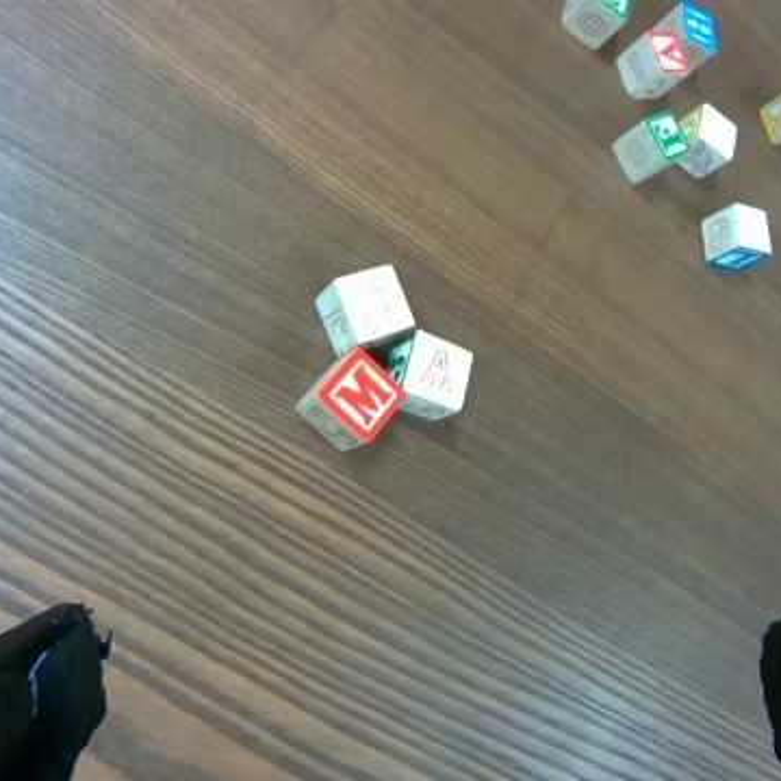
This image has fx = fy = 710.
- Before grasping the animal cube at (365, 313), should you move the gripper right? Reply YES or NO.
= NO
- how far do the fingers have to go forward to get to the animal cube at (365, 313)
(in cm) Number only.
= 21.5
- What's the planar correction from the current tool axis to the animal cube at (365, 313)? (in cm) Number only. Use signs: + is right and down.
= [-3.4, 3.0]
